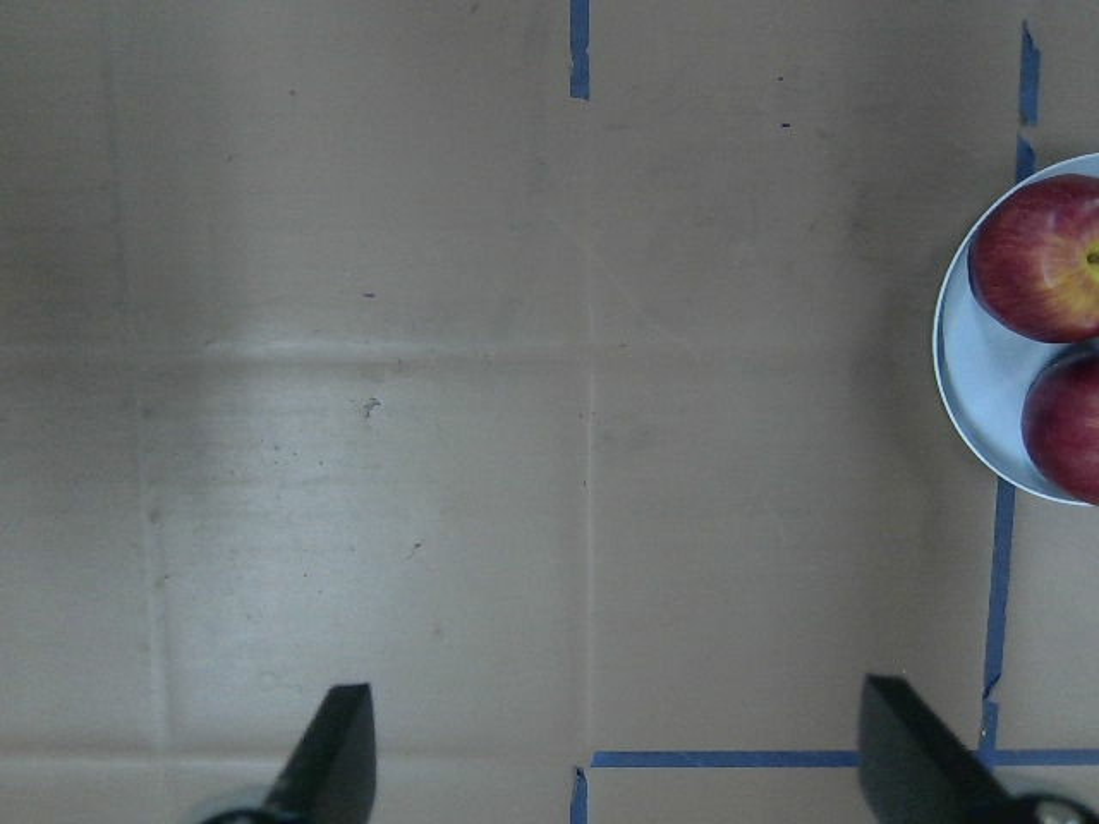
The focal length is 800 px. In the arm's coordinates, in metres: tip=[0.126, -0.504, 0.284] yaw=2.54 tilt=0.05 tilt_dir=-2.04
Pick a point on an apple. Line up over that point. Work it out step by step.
Apple: pixel (1036, 248)
Going straight down, the gripper lands at: (582, 489)
Gap right in the image: about 0.204 m
Gap up in the image: about 0.117 m
Image right, in the arm's axes = (cos(yaw), sin(yaw)) = (cos(2.54), sin(2.54)) = (-0.824, 0.566)
Image up, in the arm's axes = (-sin(yaw), cos(yaw)) = (-0.566, -0.824)
Move = gap right * image right + gap up * image up = 0.204 * (-0.824, 0.566) + 0.117 * (-0.566, -0.824) = (-0.234, 0.019) m
New position = tip + move = (0.126, -0.504) + (-0.234, 0.019) = (-0.108, -0.485) m
Length of the move = sqrt((-0.234)^2 + 0.019^2) = 0.235 m
Lined up before the move (within 0.02 m)? 0.235 >= 0.02, so no
